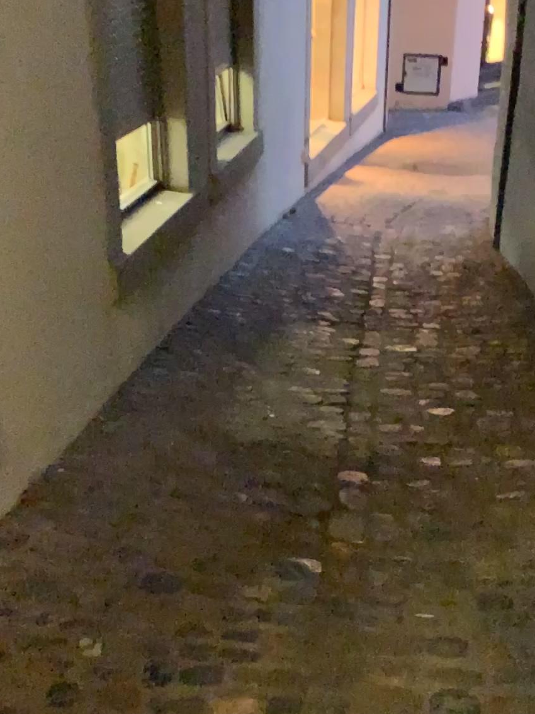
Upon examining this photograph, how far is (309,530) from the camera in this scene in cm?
266

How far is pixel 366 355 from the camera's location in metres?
3.95

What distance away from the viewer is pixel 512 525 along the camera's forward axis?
2661 millimetres

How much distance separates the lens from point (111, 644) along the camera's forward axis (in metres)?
2.19

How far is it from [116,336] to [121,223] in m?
0.40

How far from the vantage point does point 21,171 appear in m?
2.61

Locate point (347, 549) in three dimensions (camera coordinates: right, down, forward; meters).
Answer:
(0.21, 0.50, 2.57)

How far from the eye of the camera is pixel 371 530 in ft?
8.72

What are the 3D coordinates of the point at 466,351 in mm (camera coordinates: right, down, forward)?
(798, -23, 3982)

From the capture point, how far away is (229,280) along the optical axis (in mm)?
4938

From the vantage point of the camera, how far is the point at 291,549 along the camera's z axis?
257 cm

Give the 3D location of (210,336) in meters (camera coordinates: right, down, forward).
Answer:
(-0.23, -0.08, 4.12)

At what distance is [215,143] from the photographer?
186 inches

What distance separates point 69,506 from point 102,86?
1.37m

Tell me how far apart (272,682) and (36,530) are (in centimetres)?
82
